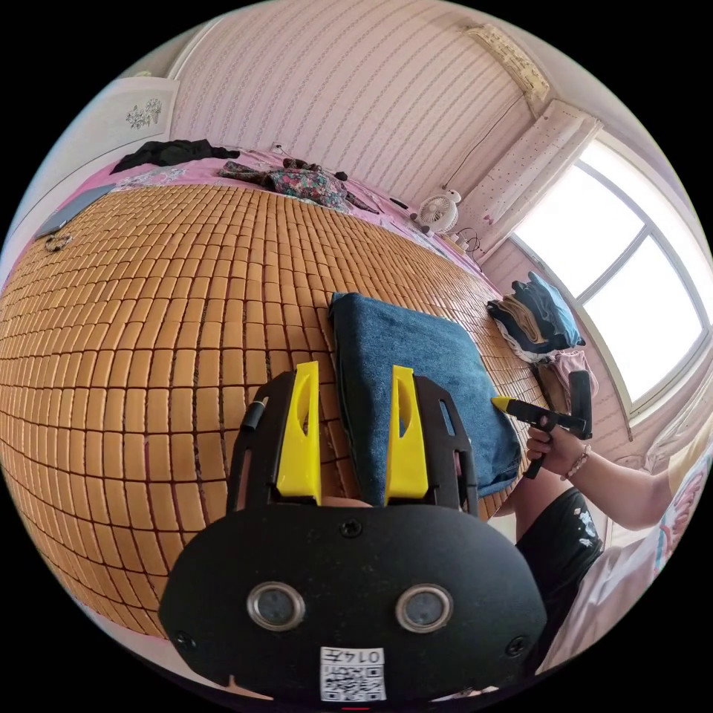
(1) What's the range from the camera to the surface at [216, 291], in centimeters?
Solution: approximately 22.8 centimeters
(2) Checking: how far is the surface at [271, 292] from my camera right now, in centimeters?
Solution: approximately 27.3 centimeters
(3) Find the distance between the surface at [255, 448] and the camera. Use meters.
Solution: approximately 0.070 meters
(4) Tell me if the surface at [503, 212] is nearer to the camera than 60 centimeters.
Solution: no
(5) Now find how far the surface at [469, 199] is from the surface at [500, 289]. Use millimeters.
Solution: approximately 1033 millimeters
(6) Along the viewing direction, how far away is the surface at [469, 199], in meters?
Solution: approximately 1.587 meters
